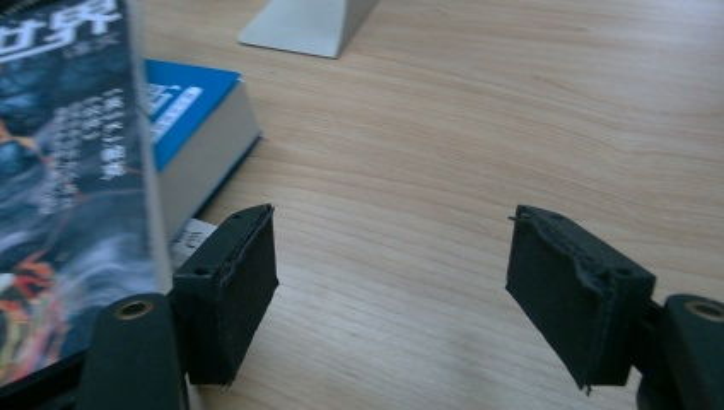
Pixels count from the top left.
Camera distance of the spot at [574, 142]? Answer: About 19.0 centimetres.
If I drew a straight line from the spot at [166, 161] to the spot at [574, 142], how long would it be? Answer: About 19.4 centimetres.
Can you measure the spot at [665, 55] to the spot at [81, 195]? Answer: About 30.8 centimetres.
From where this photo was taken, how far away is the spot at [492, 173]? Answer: About 18.5 centimetres.
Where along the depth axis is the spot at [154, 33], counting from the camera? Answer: About 29.2 centimetres.
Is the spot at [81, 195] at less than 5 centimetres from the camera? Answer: No.
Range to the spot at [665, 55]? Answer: About 22.0 centimetres.
